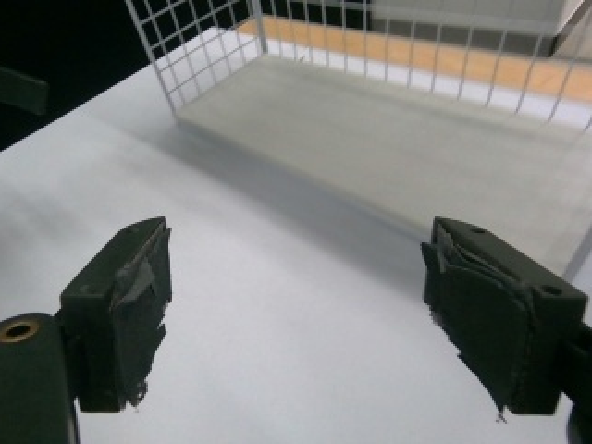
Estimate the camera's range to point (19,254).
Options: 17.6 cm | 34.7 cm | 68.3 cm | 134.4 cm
34.7 cm
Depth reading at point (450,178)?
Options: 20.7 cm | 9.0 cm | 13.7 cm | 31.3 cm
31.3 cm
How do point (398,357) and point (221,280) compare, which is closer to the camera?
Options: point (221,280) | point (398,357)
point (398,357)
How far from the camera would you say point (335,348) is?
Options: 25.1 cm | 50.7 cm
25.1 cm
